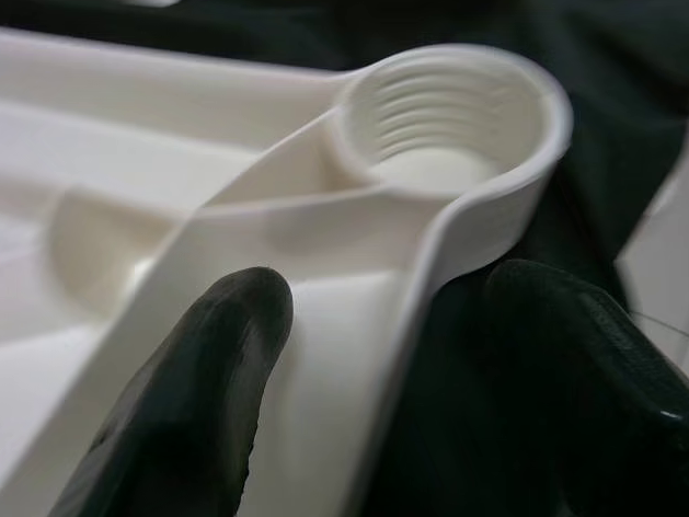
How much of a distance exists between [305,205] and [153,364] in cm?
6.1

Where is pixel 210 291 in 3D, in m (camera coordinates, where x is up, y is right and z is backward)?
(-0.006, -0.024, -0.082)

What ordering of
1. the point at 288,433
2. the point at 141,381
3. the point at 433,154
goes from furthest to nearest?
the point at 433,154, the point at 288,433, the point at 141,381

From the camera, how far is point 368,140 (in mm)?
133

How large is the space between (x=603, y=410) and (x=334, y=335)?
0.060 m

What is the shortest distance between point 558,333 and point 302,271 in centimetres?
6.4

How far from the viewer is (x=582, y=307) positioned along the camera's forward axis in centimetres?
7.1

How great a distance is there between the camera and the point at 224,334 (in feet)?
0.224

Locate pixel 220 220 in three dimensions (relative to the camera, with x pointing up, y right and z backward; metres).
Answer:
(0.010, -0.032, -0.114)

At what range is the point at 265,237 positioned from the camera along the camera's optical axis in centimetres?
11.5

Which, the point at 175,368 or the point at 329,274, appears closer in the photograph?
the point at 175,368

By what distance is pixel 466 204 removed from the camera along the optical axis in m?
0.101

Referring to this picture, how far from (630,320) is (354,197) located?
0.065 meters

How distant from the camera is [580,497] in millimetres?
66

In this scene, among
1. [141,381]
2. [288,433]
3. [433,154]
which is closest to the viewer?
[141,381]

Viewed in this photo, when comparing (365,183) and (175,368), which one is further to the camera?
(365,183)

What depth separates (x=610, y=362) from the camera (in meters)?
0.062

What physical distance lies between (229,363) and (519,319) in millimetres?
52

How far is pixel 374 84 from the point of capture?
12.9cm

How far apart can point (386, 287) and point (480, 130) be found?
58 millimetres

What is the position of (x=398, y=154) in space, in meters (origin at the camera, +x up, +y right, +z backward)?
(0.032, 0.017, -0.137)

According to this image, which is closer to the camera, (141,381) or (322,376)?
(141,381)

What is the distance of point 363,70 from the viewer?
0.130 meters
